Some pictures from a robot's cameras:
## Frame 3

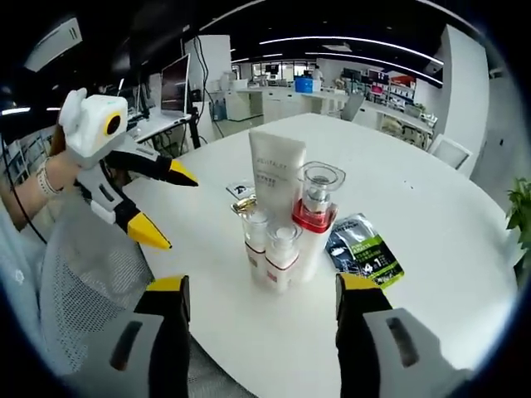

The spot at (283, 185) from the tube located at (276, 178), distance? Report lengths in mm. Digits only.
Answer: 9
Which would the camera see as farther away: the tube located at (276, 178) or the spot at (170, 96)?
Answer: spot at (170, 96)
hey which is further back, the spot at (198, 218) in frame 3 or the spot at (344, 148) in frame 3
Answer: spot at (344, 148) in frame 3
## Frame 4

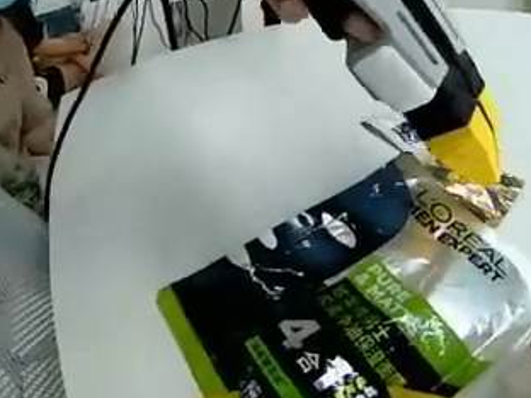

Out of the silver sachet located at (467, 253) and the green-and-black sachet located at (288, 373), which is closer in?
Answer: green-and-black sachet
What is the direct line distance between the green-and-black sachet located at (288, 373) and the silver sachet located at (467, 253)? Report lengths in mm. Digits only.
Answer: 101
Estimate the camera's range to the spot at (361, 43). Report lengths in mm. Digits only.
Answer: 127
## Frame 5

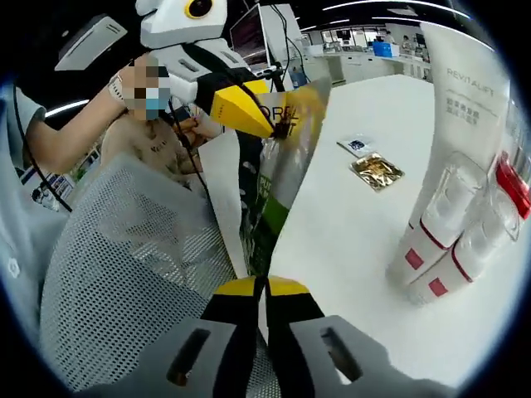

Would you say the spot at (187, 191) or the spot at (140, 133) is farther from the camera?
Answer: spot at (140, 133)
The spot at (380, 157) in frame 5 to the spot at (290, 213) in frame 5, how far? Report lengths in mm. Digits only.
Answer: 167
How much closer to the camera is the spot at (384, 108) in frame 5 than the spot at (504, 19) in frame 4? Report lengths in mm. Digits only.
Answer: 247
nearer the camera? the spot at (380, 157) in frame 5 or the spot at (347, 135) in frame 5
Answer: spot at (380, 157) in frame 5
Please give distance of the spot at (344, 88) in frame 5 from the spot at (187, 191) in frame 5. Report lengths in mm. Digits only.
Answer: 611
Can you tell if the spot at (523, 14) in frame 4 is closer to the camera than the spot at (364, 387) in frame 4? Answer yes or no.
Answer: no
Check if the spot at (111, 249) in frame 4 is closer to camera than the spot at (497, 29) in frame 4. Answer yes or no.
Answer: yes
